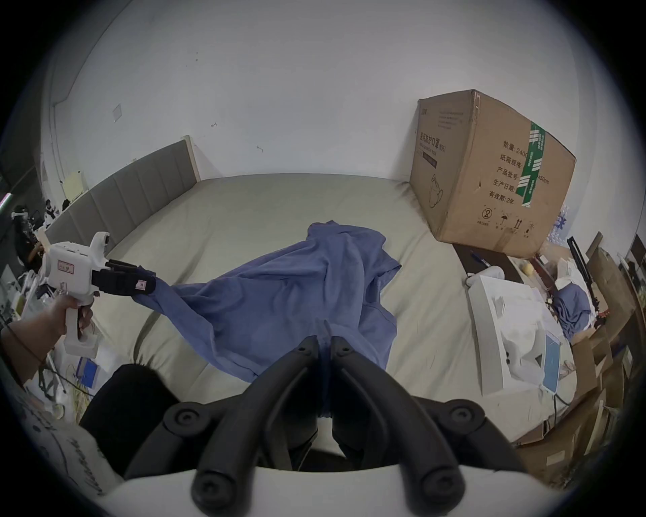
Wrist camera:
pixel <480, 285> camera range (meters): 0.357
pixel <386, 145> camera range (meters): 0.919
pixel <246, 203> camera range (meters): 0.795
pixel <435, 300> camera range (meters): 0.402
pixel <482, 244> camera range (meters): 0.535
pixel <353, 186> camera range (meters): 0.917
